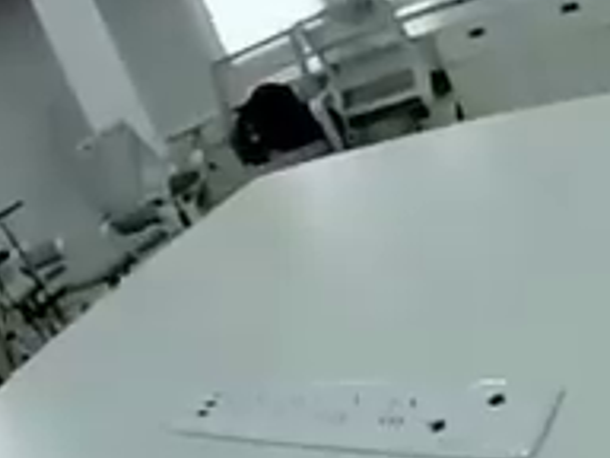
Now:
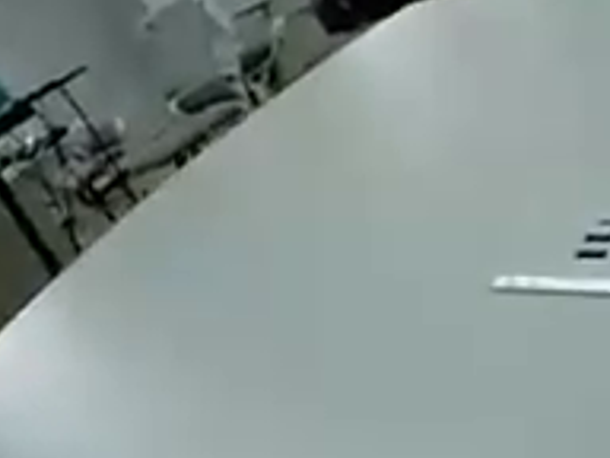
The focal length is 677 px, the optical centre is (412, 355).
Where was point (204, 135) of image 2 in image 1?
[132, 258]
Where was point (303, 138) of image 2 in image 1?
[139, 313]
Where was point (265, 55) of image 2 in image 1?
[194, 178]
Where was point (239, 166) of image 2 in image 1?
[100, 331]
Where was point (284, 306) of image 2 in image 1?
[87, 435]
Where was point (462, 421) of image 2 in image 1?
out of view
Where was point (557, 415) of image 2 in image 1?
out of view
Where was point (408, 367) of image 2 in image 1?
out of view
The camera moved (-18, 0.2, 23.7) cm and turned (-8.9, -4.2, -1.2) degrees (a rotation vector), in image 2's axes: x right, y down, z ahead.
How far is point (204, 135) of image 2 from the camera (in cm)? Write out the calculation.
In image 1: (132, 258)
Lens distortion: too large to triangulate
Depth: about 274.8 cm
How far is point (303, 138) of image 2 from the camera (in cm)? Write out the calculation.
In image 1: (139, 313)
Lens distortion: too large to triangulate
Depth: about 53.1 cm
